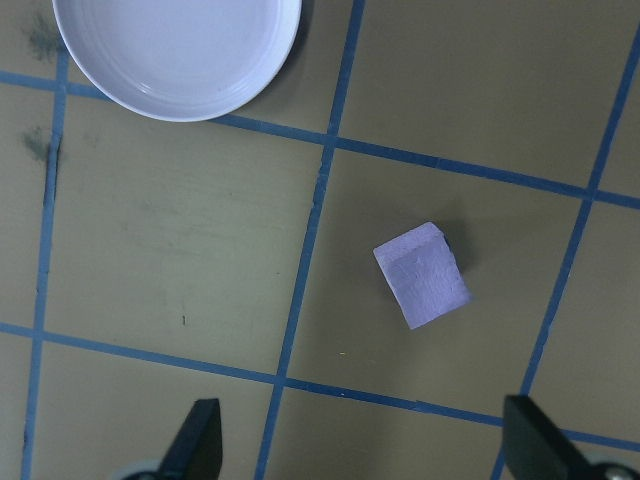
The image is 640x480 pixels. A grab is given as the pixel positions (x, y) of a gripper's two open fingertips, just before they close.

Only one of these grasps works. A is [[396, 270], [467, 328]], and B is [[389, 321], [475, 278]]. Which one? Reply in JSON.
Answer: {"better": "B", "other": "finger_hits_object"}

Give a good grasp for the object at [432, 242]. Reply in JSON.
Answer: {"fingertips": [[379, 291], [461, 253]]}

